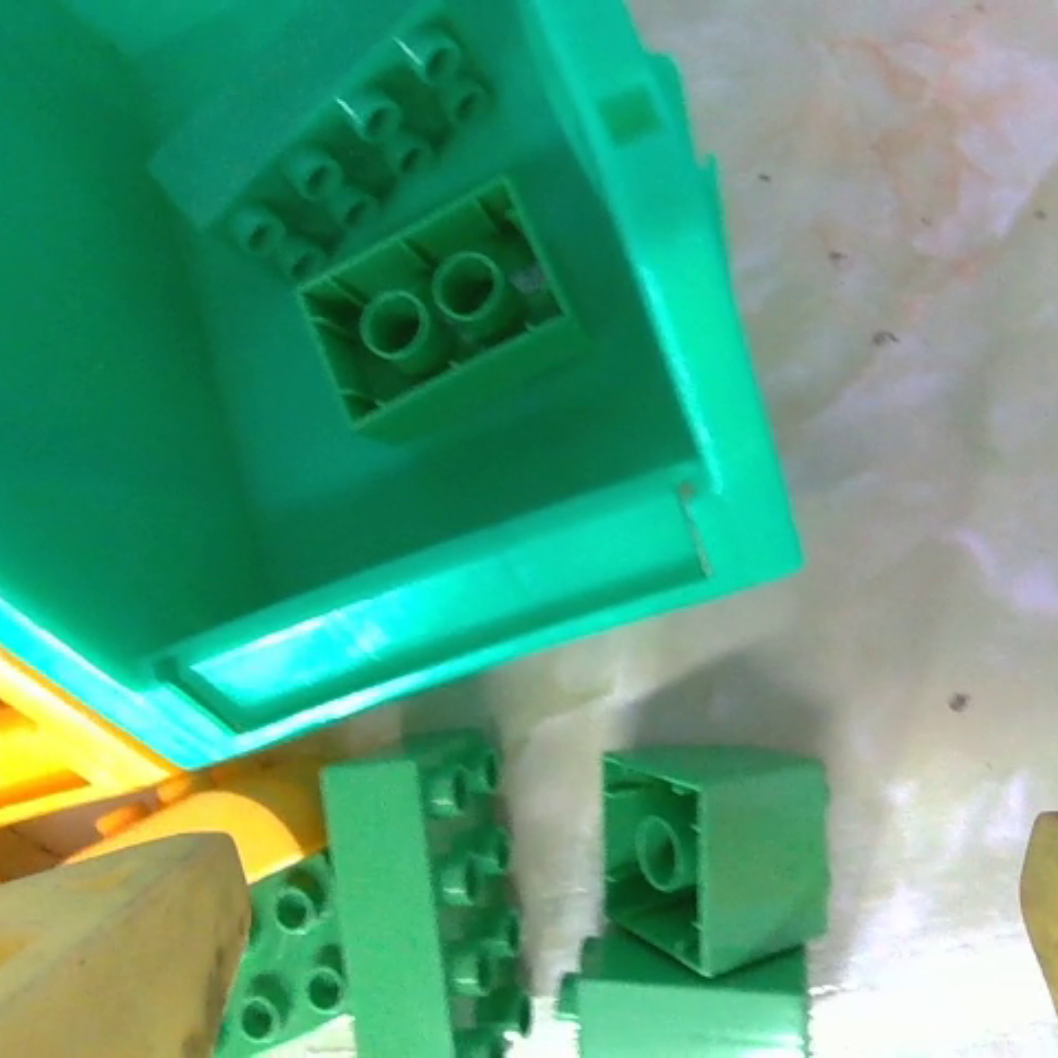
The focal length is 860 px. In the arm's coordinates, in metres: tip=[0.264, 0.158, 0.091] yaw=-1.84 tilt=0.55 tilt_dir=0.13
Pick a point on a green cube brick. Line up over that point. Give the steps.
Green cube brick: pixel (710, 847)
Spot straight below the gripper: (710, 761)
Offset right in the image ≈ 0.000 m
Offset up in the image ≈ -0.012 m
Image right, in the arm's axes = (cos(yaw), sin(yaw)) = (cos(-1.84), sin(-1.84)) = (-0.266, -0.964)
Image up, in the arm's axes = (-sin(yaw), cos(yaw)) = (0.964, -0.266)
Move = offset right · image right + offset up · image up = 0.000 · (-0.266, -0.964) + (-0.012) · (0.964, -0.266) = (-0.012, 0.003) m
New position = tip + move = (0.264, 0.158) + (-0.012, 0.003) = (0.252, 0.161) m
Distance to move = √((-0.012)² + 0.003²) = 0.012 m
Lined up already (within 0.02 m)? 0.012 < 0.02, so yes
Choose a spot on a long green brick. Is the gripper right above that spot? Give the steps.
Long green brick: pixel (402, 904)
Spot straight below the gripper: (710, 761)
Offset right in the image ≈ -0.054 m
Offset up in the image ≈ -0.024 m
Image right, in the arm's axes = (cos(yaw), sin(yaw)) = (cos(-1.84), sin(-1.84)) = (-0.266, -0.964)
Image up, in the arm's axes = (-sin(yaw), cos(yaw)) = (0.964, -0.266)
Move = offset right · image right + offset up · image up = -0.054 · (-0.266, -0.964) + (-0.024) · (0.964, -0.266) = (-0.009, 0.058) m
New position = tip + move = (0.264, 0.158) + (-0.009, 0.058) = (0.255, 0.216) m
Distance to move = √((-0.009)² + 0.058²) = 0.059 m
Lined up (within 0.02 m)? 0.059 ≥ 0.02, so no
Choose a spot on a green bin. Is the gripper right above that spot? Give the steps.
Green bin: pixel (655, 289)
Spot straight below the gripper: (710, 761)
Offset right in the image ≈ 0.003 m
Offset up in the image ≈ 0.066 m
Image right, in the arm's axes = (cos(yaw), sin(yaw)) = (cos(-1.84), sin(-1.84)) = (-0.266, -0.964)
Image up, in the arm's axes = (-sin(yaw), cos(yaw)) = (0.964, -0.266)
Move = offset right · image right + offset up · image up = 0.003 · (-0.266, -0.964) + 0.066 · (0.964, -0.266) = (0.063, -0.020) m
New position = tip + move = (0.264, 0.158) + (0.063, -0.020) = (0.327, 0.138) m
Distance to move = √(0.063² + (-0.020)²) = 0.066 m
Lined up (within 0.02 m)? 0.066 ≥ 0.02, so no
